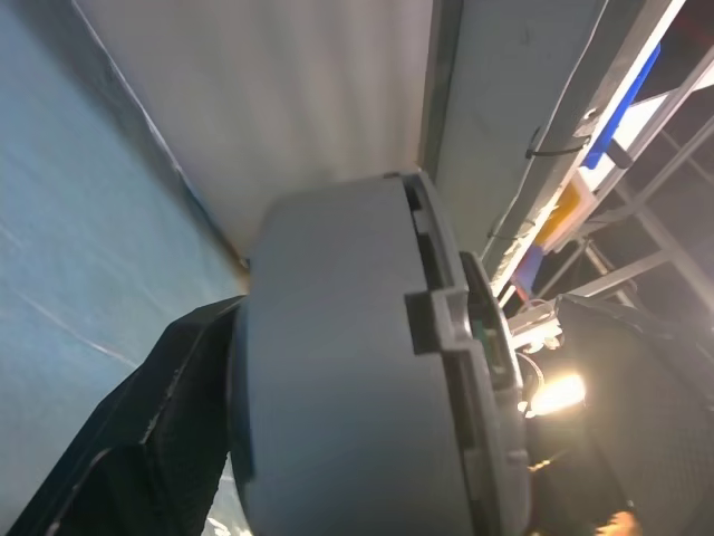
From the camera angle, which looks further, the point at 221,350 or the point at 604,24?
the point at 604,24

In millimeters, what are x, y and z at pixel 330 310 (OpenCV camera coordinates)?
(-4, 6, 71)

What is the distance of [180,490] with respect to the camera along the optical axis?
66 millimetres

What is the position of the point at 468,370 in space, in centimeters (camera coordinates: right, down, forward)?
(1.6, 1.5, 6.6)

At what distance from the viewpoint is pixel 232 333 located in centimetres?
8.1

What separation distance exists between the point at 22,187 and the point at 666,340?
0.979 ft

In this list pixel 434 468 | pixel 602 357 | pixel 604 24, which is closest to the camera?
pixel 434 468

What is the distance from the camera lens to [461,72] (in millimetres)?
556

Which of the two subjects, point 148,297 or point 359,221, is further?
point 148,297

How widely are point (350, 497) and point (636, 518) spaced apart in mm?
50

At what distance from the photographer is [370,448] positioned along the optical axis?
0.06m

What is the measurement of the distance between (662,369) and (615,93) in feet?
1.36

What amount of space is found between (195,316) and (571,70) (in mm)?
412

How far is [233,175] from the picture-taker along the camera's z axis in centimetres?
83.8

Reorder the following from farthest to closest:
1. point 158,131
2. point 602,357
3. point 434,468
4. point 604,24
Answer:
point 158,131
point 604,24
point 602,357
point 434,468

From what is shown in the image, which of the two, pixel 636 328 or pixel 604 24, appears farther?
pixel 604 24

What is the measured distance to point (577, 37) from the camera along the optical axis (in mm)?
366

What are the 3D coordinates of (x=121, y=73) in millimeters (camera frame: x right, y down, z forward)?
(-320, -270, 594)

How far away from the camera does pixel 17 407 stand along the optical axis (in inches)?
6.77

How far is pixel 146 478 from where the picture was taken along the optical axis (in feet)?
0.20

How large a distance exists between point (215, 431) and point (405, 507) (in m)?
0.04

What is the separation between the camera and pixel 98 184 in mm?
359

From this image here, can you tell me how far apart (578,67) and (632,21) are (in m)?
0.05
